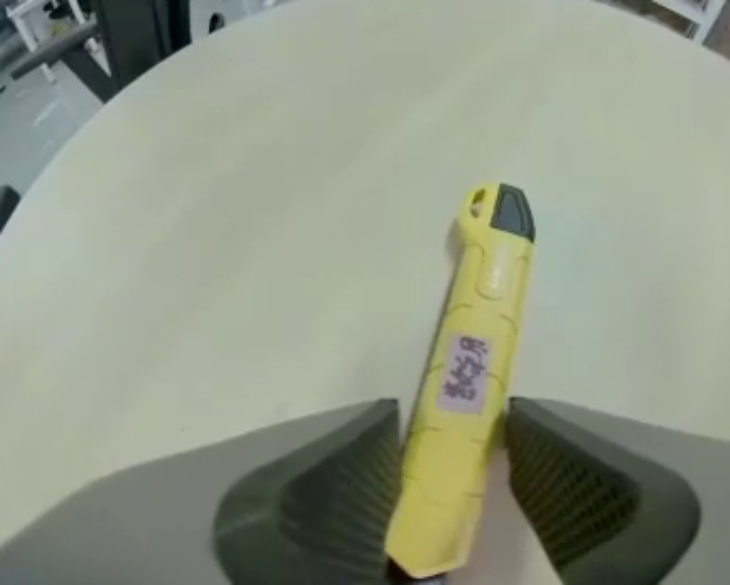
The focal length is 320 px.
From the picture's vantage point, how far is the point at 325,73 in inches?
8.45

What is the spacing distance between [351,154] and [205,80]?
0.165 metres

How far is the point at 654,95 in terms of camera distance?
0.178 m

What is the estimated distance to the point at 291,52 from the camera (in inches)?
9.23

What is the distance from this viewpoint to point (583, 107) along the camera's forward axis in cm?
17.6

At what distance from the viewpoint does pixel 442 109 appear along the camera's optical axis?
18.6 cm

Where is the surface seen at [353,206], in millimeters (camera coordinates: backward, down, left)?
(-162, -44, 7)

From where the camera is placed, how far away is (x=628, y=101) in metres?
0.177

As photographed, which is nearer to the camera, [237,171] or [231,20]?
[237,171]

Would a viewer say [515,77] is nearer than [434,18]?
Yes

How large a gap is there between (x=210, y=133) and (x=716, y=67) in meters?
0.595

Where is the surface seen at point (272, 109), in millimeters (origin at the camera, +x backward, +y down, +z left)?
(-201, -121, 69)

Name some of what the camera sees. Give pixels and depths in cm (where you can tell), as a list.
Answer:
- knife (468, 336)
- table (195, 231): 16.6 cm

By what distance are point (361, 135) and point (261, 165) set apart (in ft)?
0.203

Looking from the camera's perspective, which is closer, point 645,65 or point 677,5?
point 645,65

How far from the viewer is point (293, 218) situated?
162 mm

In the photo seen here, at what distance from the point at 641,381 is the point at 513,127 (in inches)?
6.57

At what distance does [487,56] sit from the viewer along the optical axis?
0.692ft
